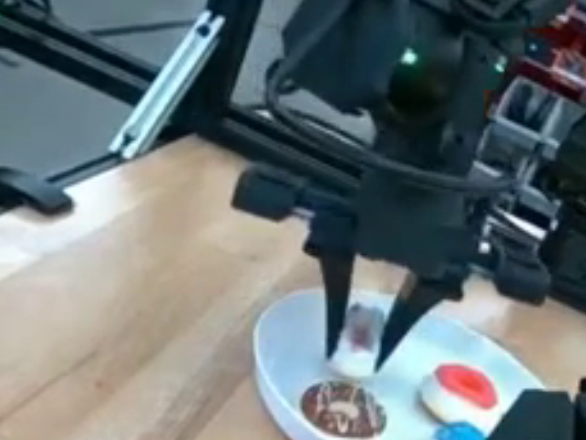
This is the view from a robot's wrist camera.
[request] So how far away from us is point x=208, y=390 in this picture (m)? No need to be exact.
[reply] 0.45 m
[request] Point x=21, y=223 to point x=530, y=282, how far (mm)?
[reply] 306 mm
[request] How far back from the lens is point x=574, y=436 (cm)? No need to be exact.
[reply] 8 cm
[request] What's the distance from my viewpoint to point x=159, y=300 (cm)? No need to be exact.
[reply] 51 cm
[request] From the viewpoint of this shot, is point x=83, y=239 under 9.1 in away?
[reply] No
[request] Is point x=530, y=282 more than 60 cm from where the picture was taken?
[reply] No
